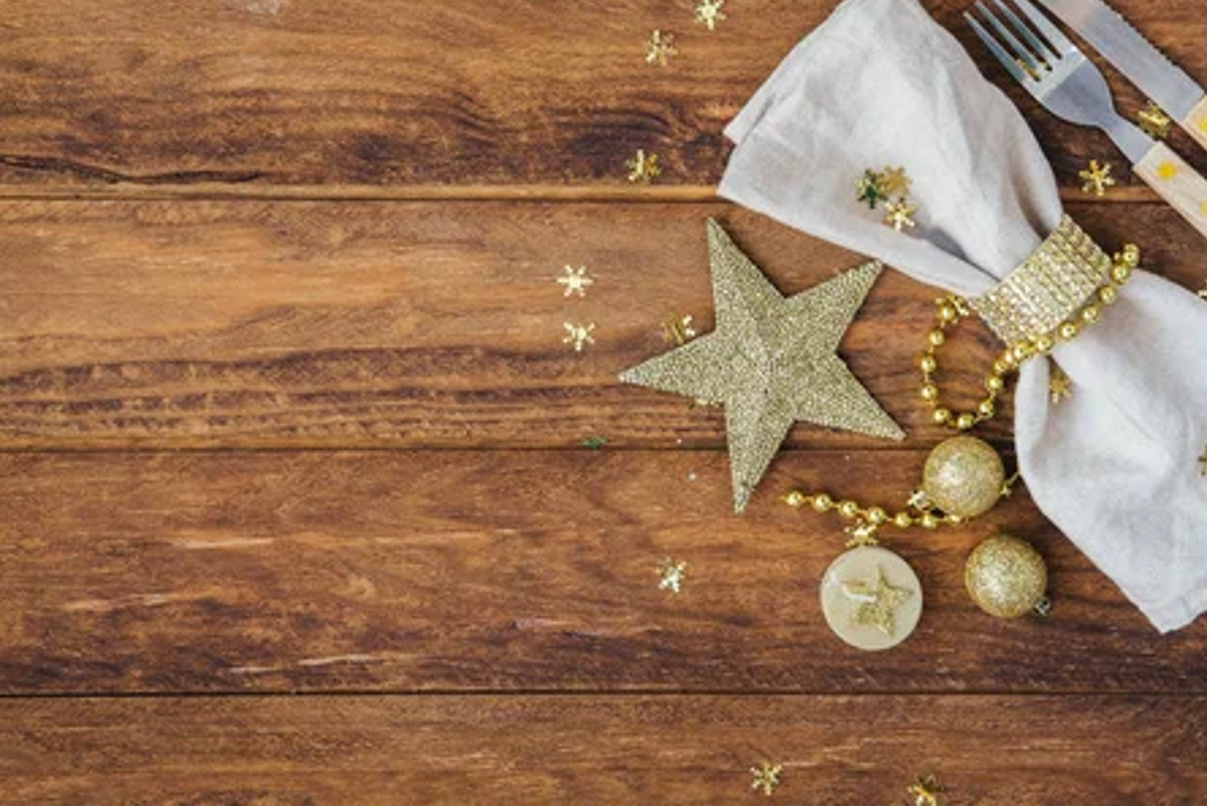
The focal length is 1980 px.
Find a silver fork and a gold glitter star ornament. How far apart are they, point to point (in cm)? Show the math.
Silver fork: pixel (1145, 153), depth ≈ 80.5 cm
Gold glitter star ornament: pixel (771, 362), depth ≈ 81.5 cm
Gap across the image ≈ 17.4 cm
Depth gap = 81.5 - 80.5 = 1.0 cm
Total distance = √(gap across the image² + depth gap²) = √(17.4² + 1.0²) = 17.4 cm
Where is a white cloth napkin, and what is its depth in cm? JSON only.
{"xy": [1110, 365], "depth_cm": 79.6}
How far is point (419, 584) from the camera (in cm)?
83.6
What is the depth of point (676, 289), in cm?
82.9
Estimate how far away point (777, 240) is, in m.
0.827
